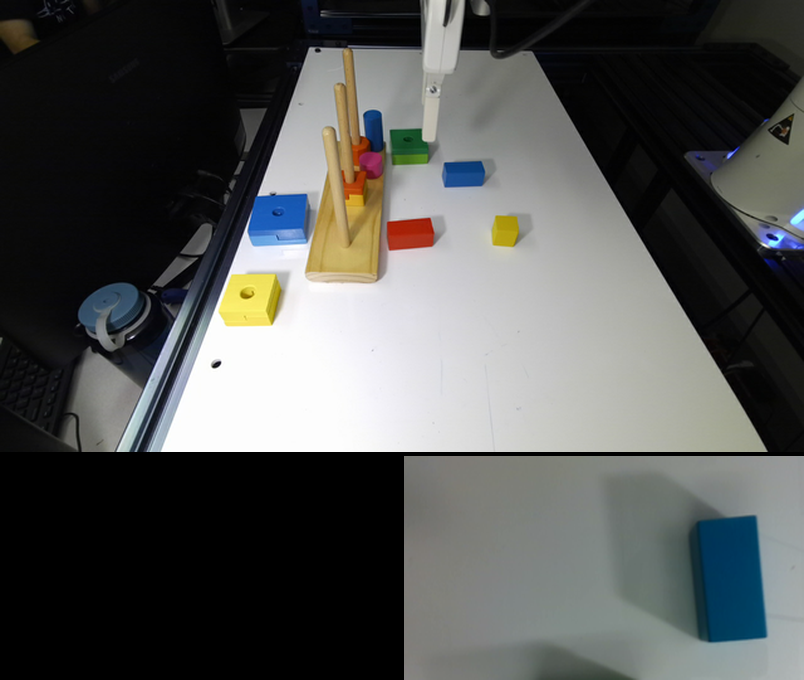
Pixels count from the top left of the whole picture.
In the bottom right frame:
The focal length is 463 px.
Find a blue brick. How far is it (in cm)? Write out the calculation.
Pixel: (732, 579)
Edges: (722, 518), (733, 639)
Size in pixels = √((733 − 722)² + (639 − 518)²) = 121 px
Real size ≈ 5.8 cm
Distance = focal length × real size / size in pixels = 463 × 5.8 / 121 = 22.2 cm
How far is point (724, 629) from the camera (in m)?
0.226
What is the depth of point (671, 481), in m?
0.250
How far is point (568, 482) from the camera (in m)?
0.250
